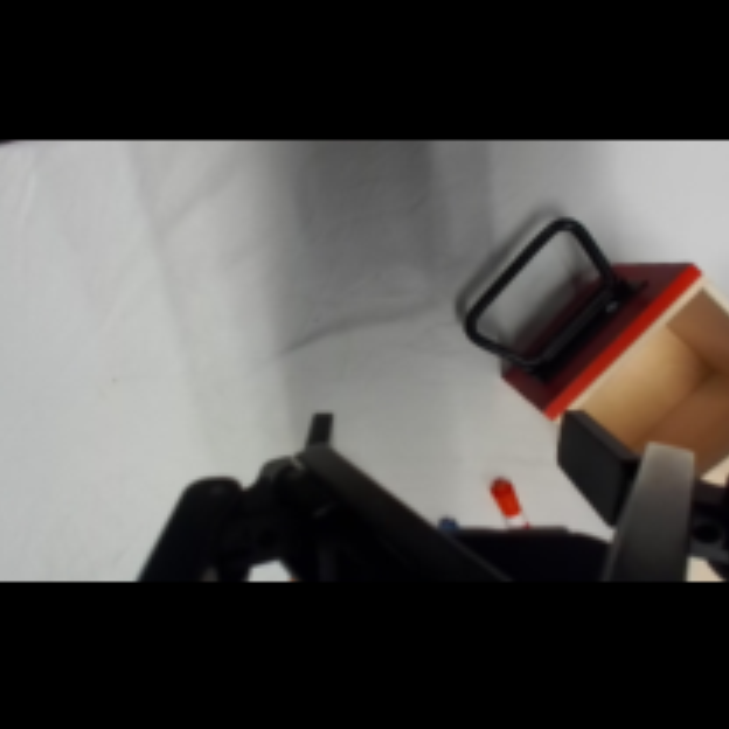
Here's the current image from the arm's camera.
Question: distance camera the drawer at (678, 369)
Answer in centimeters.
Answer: About 33 cm.

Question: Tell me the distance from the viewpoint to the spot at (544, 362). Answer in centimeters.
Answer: About 29 cm.

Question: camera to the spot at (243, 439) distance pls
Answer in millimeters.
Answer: About 334 mm.

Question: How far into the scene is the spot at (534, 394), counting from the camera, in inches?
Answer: About 11 in.

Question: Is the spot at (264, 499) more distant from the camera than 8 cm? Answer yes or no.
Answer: Yes.

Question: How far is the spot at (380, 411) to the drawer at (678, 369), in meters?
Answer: About 0.23 m.

